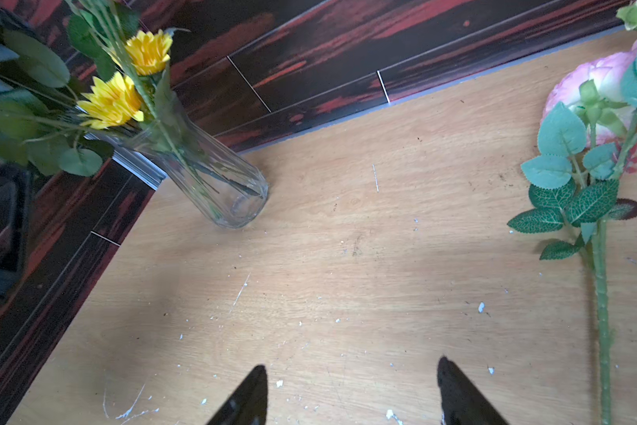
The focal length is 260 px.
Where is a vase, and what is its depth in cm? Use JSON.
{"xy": [223, 184], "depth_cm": 38.8}
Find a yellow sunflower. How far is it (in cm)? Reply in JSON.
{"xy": [113, 105], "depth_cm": 28.8}
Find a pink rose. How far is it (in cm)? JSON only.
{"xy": [605, 70], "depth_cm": 22.8}
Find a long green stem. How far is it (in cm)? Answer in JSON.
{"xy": [599, 237], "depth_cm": 20.6}
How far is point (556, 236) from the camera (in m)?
0.229
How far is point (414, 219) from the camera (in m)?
0.301
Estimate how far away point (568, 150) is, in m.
0.239
